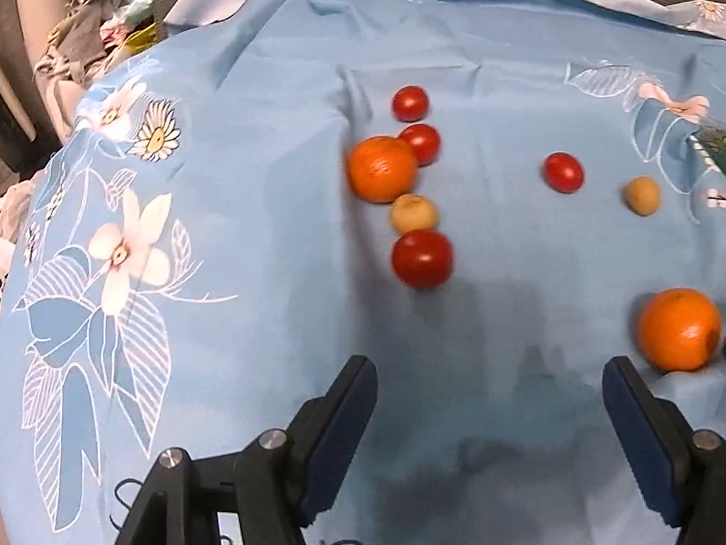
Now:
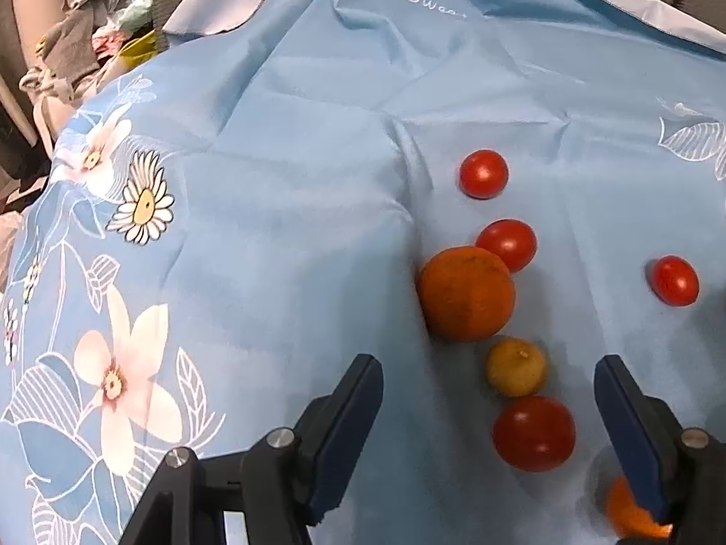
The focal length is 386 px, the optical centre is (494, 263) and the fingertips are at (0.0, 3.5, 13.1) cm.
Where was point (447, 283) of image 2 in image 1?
[363, 156]
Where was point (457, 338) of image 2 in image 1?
[371, 195]
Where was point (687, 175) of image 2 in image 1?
[595, 107]
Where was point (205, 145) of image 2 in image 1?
[205, 97]
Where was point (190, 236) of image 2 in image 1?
[190, 157]
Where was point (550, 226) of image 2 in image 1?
[460, 137]
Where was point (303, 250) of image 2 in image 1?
[271, 152]
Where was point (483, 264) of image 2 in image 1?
[389, 142]
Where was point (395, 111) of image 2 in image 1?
[345, 62]
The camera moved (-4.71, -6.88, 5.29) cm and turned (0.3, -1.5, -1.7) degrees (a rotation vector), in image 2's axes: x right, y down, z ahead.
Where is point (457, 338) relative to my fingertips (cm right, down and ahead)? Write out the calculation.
Match in image 1: (371, 195)
Lens distortion: small
With the camera's turn undone = (371, 195) rotated by (-0.3, 1.5, 1.7) degrees = (384, 194)
Disparity in y = 194 - 338 = -144 px
Pixels from centre = 194 - 263 = -69 px
Depth = (focal length · move down - pixels from centre · move ahead) / disparity = (386 · (-6.88) - (-69) · 5.29) / (-144) = (-2655.68 - (-365.01)) / (-144) = -2290.67 / (-144) = 15.9 cm
Right of the camera = (x - centre x) · depth / focal length = (457 - 494) · 15.9 / 386 = -1.5 cm
Down from the camera = (y - centre y) · depth / focal length = (338 - 263) · 15.9 / 386 = 3.1 cm
Offset = (right, down, depth) - fingertips = (-1.5, 3.1, 15.9) - (0.0, 3.5, 13.1) = (-1.5, -0.4, 2.8) cm
If I closed now, would that point be between the fingertips? no
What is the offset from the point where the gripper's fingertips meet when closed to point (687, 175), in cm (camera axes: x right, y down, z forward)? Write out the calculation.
Match in image 1: (595, 107)
Lens distortion: too large to triangulate
Estimated depth ≈ 26.8 cm
Right of the camera ≈ 15.0 cm
Down from the camera ≈ -6.8 cm
Offset = (right, down, depth) - fingertips = (15.0, -6.8, 26.8) - (0.0, 3.5, 13.1) = (15.0, -10.3, 13.7) cm
If I closed now, would that point be between the fingertips? no
